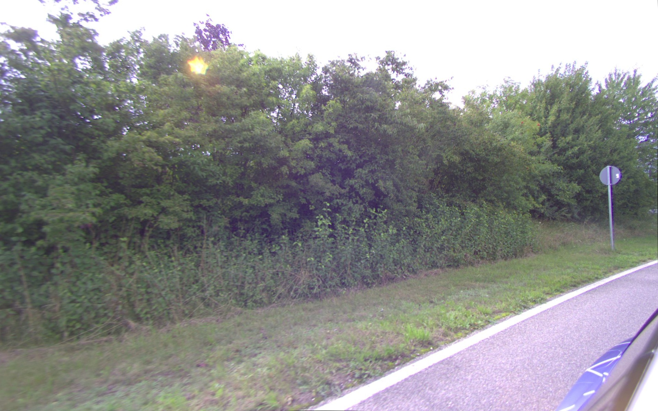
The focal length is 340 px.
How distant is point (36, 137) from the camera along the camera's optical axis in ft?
16.4

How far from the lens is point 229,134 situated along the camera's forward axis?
613cm

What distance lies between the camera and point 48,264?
174 inches

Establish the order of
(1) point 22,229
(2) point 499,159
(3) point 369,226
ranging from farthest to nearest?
(2) point 499,159, (3) point 369,226, (1) point 22,229

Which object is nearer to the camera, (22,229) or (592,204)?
(22,229)

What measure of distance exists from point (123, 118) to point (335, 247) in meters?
4.22

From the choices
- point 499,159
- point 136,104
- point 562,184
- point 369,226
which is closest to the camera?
point 136,104

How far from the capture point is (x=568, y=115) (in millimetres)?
15858

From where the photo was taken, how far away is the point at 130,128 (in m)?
5.77

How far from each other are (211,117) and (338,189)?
3.16 meters

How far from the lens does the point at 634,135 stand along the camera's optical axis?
1852 centimetres

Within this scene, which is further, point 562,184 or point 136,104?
point 562,184

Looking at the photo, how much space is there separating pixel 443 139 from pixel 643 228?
16.4 m

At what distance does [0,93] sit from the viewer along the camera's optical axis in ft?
14.7

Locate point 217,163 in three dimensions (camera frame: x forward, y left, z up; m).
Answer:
(6.80, 2.15, 0.73)

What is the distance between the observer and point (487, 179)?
39.6 feet

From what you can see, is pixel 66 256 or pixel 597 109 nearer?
pixel 66 256

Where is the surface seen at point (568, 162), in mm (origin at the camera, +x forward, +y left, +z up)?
(15831, -11367, 1734)

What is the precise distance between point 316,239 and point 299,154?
1851 millimetres

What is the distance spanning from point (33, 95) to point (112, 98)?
98 centimetres

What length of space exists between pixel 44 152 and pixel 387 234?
19.0 ft

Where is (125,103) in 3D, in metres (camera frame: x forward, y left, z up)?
(5.36, 3.14, 1.49)

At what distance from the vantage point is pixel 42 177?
4486 mm
